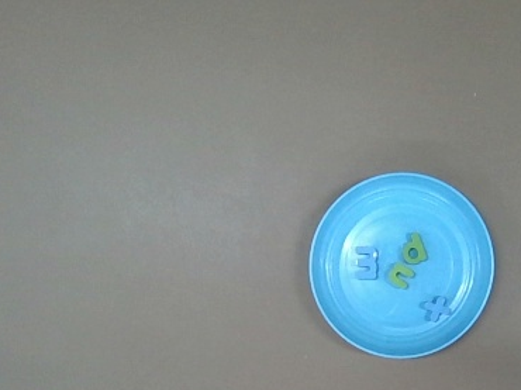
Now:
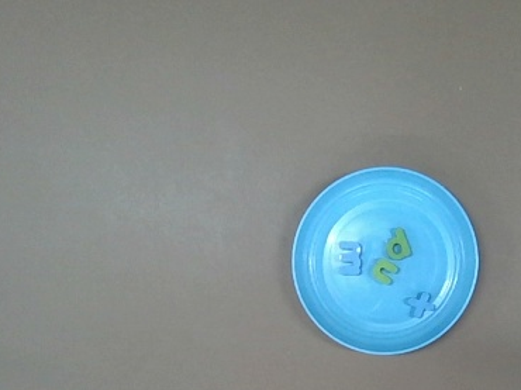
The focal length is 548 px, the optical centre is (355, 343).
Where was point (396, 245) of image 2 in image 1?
[412, 250]
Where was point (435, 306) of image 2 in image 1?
[451, 310]
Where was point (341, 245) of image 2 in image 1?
[357, 250]
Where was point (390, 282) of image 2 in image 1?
[406, 286]
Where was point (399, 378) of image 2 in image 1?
[415, 381]
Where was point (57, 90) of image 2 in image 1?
[76, 99]
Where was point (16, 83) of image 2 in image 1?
[36, 92]
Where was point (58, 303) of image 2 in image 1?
[76, 309]
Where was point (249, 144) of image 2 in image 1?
[266, 150]
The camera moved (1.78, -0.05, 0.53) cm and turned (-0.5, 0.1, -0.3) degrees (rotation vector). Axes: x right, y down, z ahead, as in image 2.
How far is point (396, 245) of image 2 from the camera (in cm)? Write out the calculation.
Same point in image 1: (412, 250)
Lens distortion: small
With the camera's turn undone = (412, 250) rotated by (0.5, -0.1, 0.3) degrees = (412, 245)
Parallax in x = 412 − 396 = 16 px
Pixels from centre = 412 − 355 = 57 px
Depth = (focal length × move right − pixels from centre × move ahead) ÷ parallax = (548 × 1.78 − 57 × 0.53) ÷ 16 = (975.44 − 30.21) ÷ 16 = 945.23 ÷ 16 = 59.1 cm
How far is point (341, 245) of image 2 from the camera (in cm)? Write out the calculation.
Same point in image 1: (357, 250)
Lens distortion: small
With the camera's turn undone = (357, 250) rotated by (0.5, -0.1, 0.3) degrees = (357, 245)
Parallax in x = 357 − 341 = 16 px
Pixels from centre = 357 − 355 = 2 px
Depth = (focal length × move right − pixels from centre × move ahead) ÷ parallax = (548 × 1.78 − 2 × 0.53) ÷ 16 = (975.44 − 1.06) ÷ 16 = 974.38 ÷ 16 = 60.9 cm
